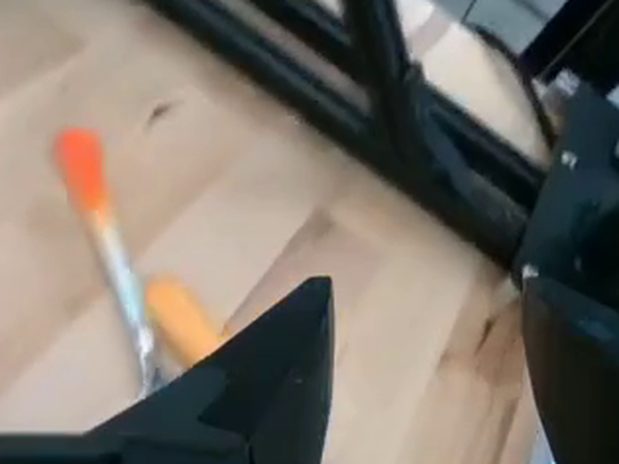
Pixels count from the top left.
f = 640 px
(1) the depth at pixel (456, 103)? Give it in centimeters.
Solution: about 36.4 cm
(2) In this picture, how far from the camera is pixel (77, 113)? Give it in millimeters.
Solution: about 301 mm
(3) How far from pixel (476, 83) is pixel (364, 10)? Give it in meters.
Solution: about 0.153 m
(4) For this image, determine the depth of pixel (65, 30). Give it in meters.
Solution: about 0.320 m
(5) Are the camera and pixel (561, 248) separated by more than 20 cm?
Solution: yes
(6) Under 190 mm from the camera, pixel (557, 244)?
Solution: no
